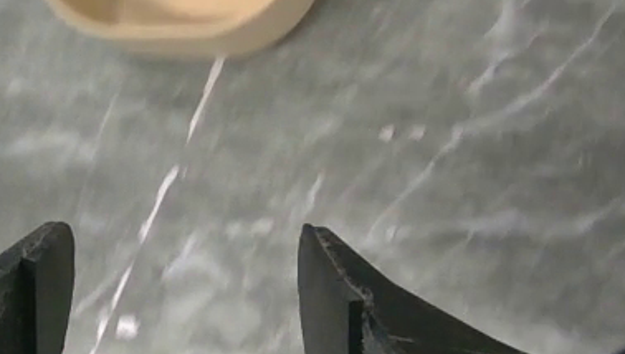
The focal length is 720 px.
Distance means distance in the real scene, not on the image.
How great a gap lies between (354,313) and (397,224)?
6.46 inches

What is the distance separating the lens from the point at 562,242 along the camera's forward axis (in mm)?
251

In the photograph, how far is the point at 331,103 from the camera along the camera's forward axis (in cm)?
26.8

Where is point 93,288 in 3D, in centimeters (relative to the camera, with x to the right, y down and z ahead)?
(-8.7, 4.4, 27.5)

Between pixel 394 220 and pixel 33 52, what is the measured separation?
0.538ft

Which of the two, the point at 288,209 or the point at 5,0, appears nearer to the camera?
the point at 288,209

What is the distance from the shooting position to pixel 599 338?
247 mm

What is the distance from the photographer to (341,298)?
0.339 feet

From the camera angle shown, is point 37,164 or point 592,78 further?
point 37,164

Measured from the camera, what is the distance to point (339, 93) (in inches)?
10.54

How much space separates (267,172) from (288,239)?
0.085 ft

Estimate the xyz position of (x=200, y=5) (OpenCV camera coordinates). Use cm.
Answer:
(-4.4, -6.7, 27.6)

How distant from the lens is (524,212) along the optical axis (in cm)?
25.4

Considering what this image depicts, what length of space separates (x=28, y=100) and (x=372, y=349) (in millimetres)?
244

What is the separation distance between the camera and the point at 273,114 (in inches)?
10.65

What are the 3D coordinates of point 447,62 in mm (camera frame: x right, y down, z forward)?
(47, -41, 263)

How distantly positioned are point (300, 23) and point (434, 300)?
0.111 meters

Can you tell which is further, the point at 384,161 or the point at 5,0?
the point at 5,0

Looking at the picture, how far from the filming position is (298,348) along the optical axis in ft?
0.856

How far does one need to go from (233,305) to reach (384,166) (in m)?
0.075

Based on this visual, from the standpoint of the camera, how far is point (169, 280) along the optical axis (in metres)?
0.271
